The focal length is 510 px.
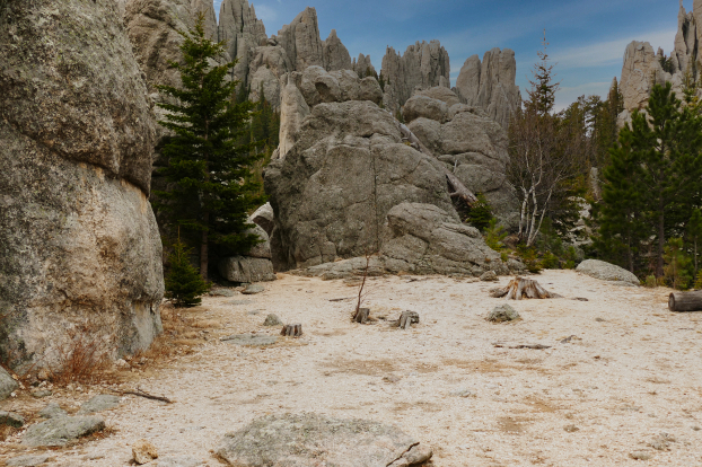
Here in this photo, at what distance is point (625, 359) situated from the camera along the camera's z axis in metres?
7.87

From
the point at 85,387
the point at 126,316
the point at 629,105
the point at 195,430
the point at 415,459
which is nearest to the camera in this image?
the point at 415,459

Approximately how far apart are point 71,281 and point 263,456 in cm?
415

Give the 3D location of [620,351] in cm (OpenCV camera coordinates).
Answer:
(437, 192, 834)

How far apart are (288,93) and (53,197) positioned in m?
33.6

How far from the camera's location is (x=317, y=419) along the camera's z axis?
4.65 m

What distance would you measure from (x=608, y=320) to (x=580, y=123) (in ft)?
122

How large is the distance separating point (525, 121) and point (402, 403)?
85.5 ft

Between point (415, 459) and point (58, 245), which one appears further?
point (58, 245)

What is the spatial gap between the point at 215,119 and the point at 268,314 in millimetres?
8168

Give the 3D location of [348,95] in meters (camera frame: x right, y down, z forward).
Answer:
(-0.16, -7.09, 26.67)

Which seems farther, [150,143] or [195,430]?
[150,143]

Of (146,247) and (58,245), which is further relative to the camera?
(146,247)

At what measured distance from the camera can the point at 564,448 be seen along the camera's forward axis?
4.54 meters

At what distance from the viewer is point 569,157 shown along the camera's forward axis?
2754 cm

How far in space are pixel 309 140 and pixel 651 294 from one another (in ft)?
52.3

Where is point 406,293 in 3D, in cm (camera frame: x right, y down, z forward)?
(166, 180, 1527)

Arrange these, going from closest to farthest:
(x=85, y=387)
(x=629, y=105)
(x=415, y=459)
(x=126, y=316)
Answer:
(x=415, y=459), (x=85, y=387), (x=126, y=316), (x=629, y=105)

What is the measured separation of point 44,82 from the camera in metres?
6.69

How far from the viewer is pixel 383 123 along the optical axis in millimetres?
24714

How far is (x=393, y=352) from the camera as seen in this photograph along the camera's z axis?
896 cm

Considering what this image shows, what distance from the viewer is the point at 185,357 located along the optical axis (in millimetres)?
8474

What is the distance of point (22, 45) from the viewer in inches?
260
